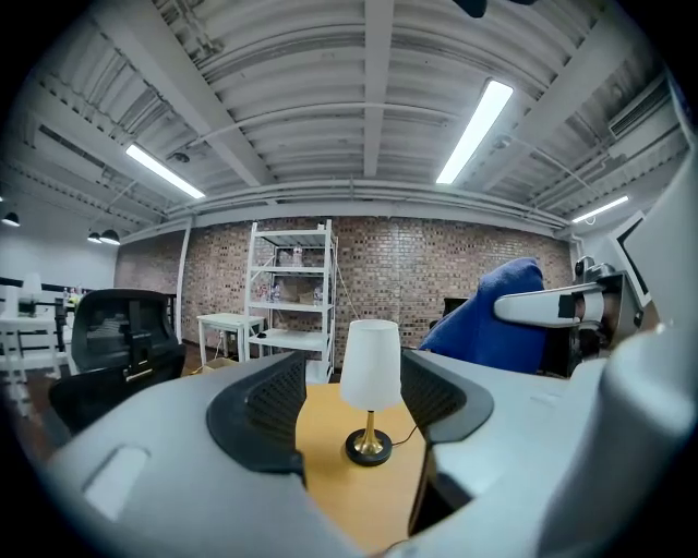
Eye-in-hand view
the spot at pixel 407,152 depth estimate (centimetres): 177.1
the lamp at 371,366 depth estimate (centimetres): 31.0
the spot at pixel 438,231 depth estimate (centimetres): 240.4
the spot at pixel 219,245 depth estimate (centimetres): 248.2
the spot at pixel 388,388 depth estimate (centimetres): 30.2
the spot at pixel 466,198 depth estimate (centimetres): 203.1
